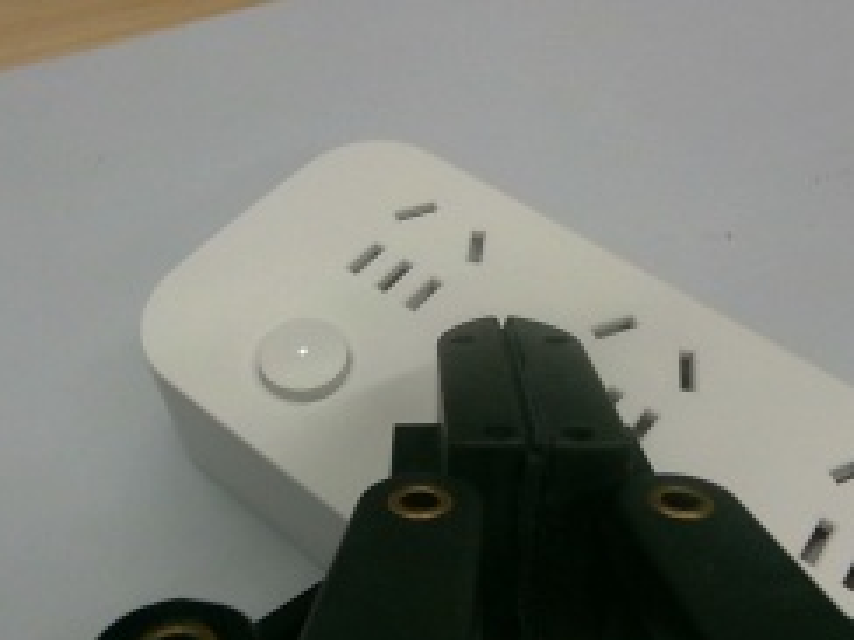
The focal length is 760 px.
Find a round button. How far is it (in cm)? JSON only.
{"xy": [302, 358], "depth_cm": 12.6}
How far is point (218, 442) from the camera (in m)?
0.130
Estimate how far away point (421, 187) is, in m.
0.148
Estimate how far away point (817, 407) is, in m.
0.123
